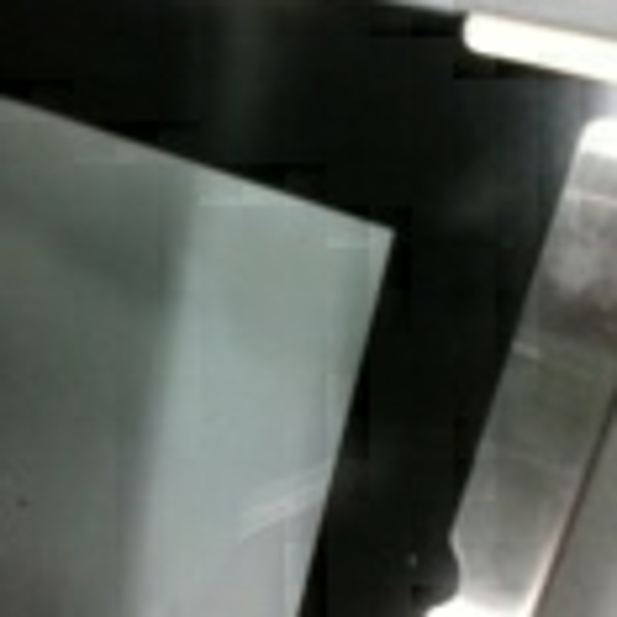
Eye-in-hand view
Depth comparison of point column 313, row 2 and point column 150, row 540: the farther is point column 150, row 540.
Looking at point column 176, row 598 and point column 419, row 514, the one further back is point column 176, row 598.
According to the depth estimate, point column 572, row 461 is 8.6cm from the camera.
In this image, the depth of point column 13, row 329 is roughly 18.3cm.
